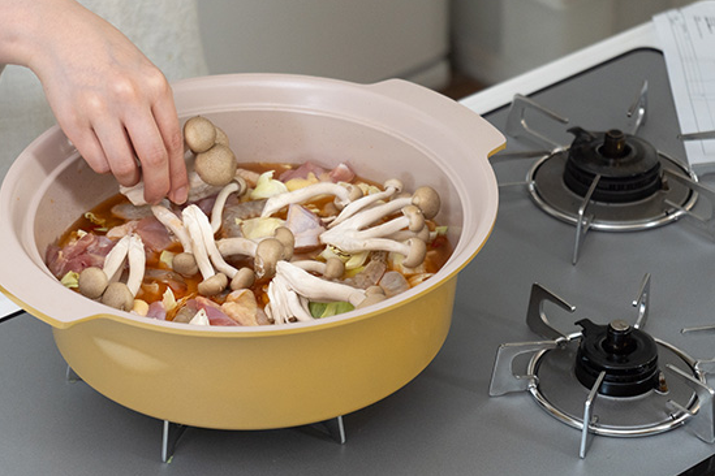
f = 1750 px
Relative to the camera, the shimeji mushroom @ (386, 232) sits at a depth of 960 mm.
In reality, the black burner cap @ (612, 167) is 59 mm wide.
